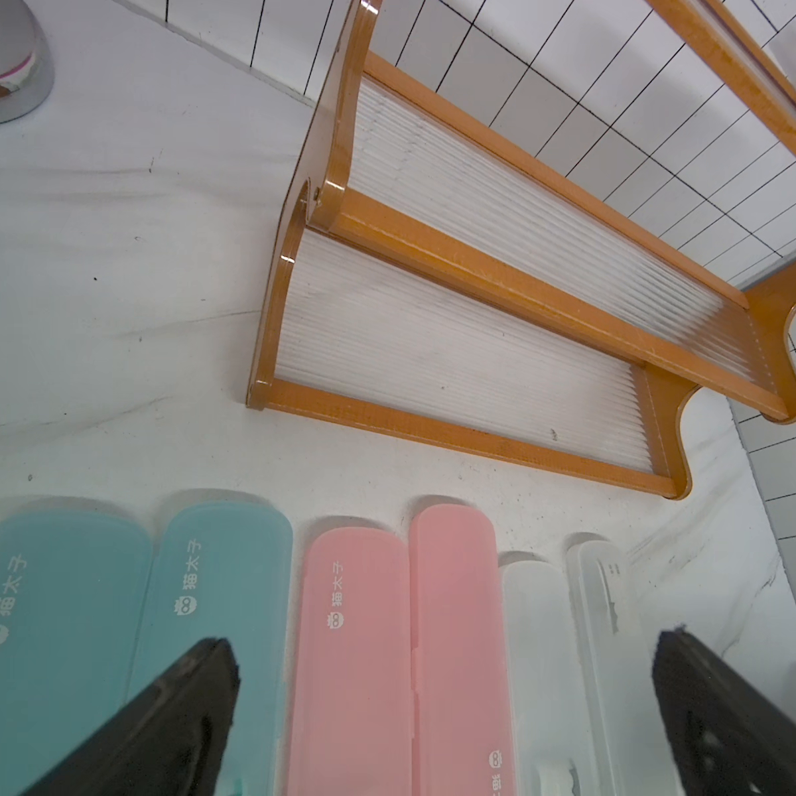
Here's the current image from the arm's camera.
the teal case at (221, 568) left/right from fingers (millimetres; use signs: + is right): -120
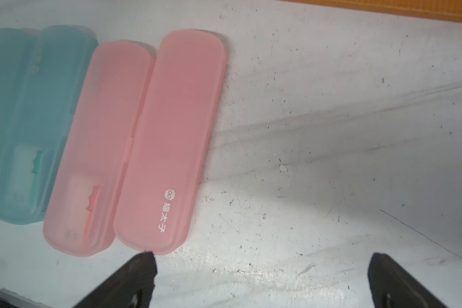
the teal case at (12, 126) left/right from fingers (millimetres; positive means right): -292
